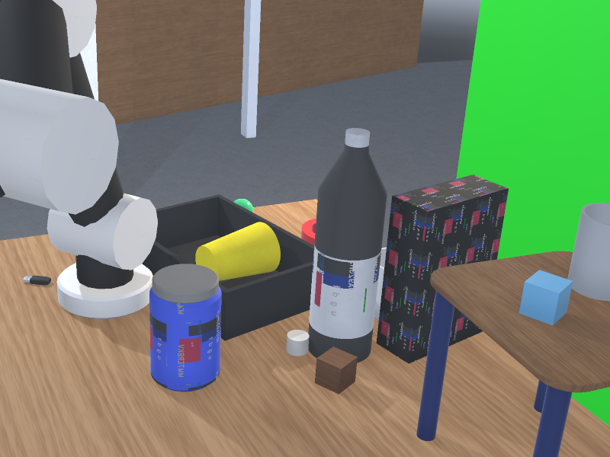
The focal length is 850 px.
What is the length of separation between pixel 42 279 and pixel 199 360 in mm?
374

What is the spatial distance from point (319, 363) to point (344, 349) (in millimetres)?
60

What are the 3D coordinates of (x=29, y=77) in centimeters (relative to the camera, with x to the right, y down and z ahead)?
(-25.6, -14.1, 79.2)

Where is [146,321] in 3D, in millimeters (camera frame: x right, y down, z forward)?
(-225, 132, 1213)

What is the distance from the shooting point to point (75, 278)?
1245 millimetres

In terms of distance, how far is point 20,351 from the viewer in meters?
1.122

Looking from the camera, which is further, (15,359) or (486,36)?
(486,36)

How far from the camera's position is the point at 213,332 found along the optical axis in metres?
1.042

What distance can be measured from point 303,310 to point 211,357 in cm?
24.0

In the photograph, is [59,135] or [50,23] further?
[50,23]

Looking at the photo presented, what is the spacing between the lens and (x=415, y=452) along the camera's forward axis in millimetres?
979

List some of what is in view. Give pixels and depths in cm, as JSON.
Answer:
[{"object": "plug", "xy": [37, 279], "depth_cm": 128.9}, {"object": "block", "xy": [335, 370], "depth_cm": 106.6}, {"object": "cylinder", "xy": [297, 343], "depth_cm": 114.4}, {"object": "bottle", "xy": [347, 251], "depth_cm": 107.2}]

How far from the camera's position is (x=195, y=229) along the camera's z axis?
145.5 centimetres

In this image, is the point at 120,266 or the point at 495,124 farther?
the point at 495,124

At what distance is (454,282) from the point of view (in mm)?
913

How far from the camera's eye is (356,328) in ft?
3.675

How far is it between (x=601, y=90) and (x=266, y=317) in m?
0.701

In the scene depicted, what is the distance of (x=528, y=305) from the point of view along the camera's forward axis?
0.851 meters
